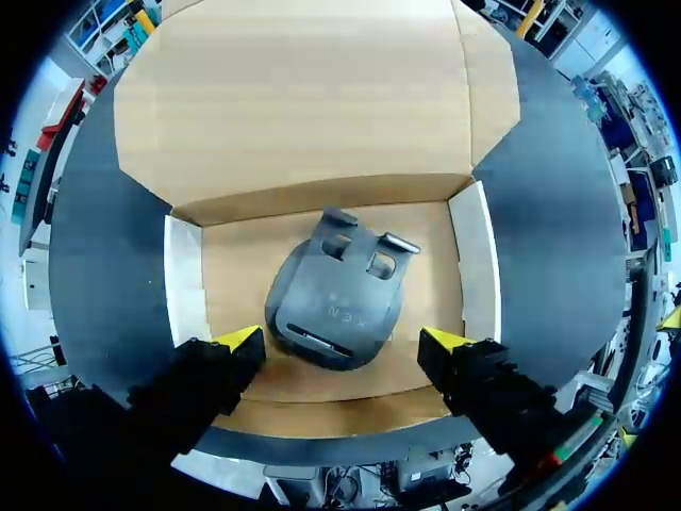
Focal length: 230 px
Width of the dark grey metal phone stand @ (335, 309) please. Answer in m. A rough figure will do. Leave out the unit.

0.08

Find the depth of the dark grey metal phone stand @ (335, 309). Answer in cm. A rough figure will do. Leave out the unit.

12

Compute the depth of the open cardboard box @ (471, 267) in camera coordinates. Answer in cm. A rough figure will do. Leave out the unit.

13

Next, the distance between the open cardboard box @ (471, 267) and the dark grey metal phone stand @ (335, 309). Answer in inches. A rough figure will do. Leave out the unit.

4

